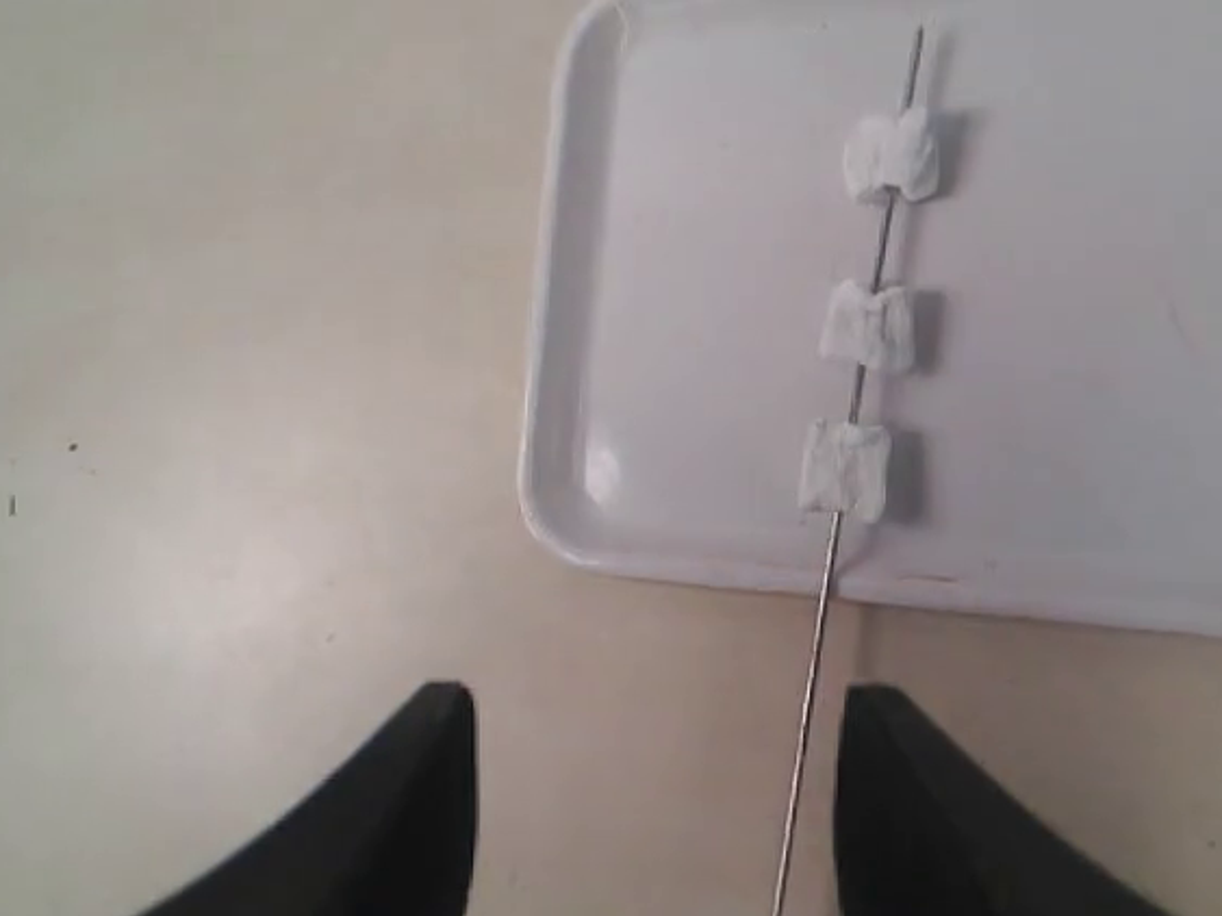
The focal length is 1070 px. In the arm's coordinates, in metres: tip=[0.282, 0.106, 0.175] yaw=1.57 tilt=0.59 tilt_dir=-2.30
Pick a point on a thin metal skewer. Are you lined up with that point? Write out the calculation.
Thin metal skewer: pixel (917, 53)
Where the gripper would land: (967, 615)
Offset right in the image ~ -0.020 m
Offset up in the image ~ 0.166 m
Image right, in the arm's axes = (cos(yaw), sin(yaw)) = (cos(1.57), sin(1.57)) = (0.001, 1.000)
Image up, in the arm's axes = (-sin(yaw), cos(yaw)) = (-1.000, 0.001)
Move = offset right * image right + offset up * image up = -0.020 * (0.001, 1.000) + 0.166 * (-1.000, 0.001) = (-0.166, -0.020) m
New position = tip + move = (0.282, 0.106) + (-0.166, -0.020) = (0.116, 0.086) m
Distance to move = sqrt((-0.166)**2 + (-0.020)**2) = 0.167 m
Lined up (within 0.02 m)? 0.167 >= 0.02, so no
